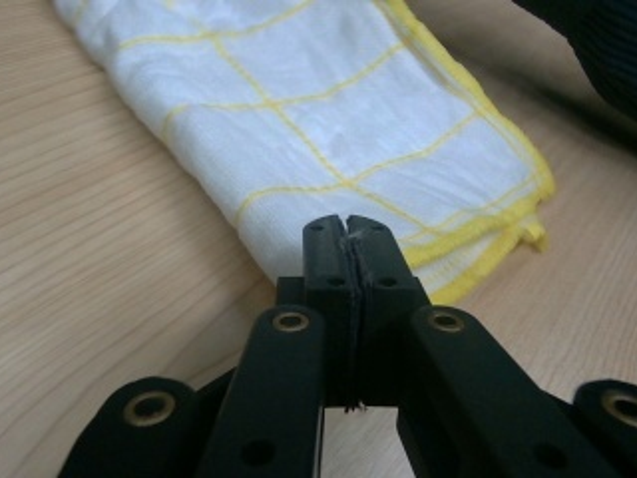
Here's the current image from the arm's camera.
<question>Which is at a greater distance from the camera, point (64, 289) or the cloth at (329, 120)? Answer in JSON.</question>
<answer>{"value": "cloth at (329, 120)"}</answer>
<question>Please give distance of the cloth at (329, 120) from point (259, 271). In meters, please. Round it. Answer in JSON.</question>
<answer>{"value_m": 0.08}</answer>
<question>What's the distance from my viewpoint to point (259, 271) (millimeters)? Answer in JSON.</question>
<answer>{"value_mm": 137}</answer>
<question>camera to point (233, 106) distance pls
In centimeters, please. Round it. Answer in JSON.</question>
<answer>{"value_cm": 17}</answer>
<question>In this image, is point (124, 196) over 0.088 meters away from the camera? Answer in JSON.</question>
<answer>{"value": true}</answer>
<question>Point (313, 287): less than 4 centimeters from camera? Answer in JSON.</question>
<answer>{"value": false}</answer>
